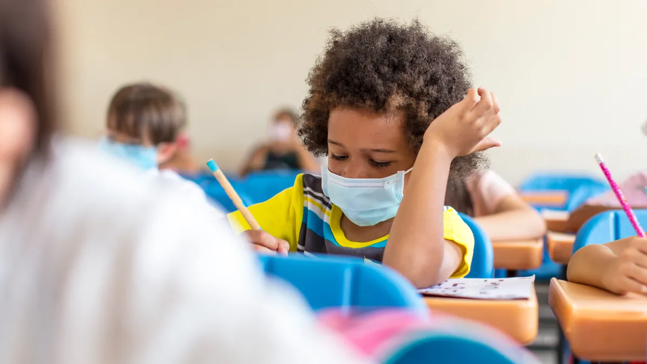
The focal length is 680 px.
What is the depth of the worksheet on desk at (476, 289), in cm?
98.0
